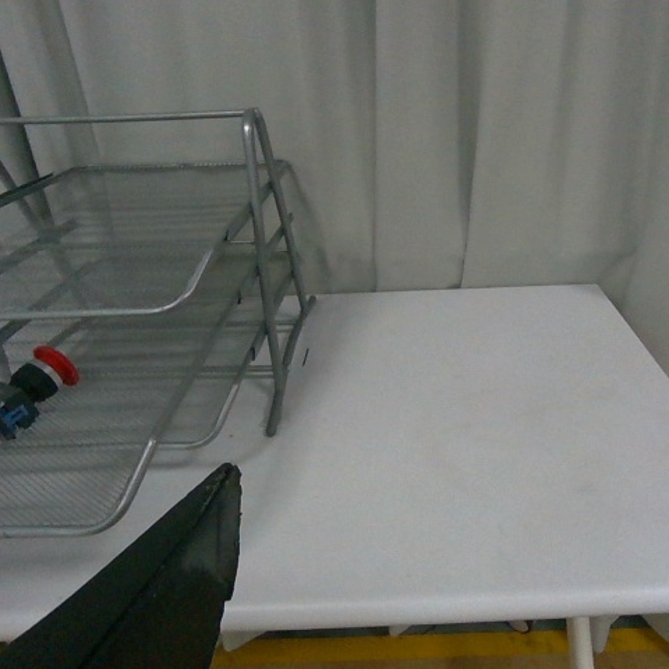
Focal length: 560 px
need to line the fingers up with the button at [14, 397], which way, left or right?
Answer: Left
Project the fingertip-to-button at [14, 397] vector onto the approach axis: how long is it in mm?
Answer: 231 mm
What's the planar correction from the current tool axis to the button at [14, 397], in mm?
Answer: 275 mm left / 154 mm down
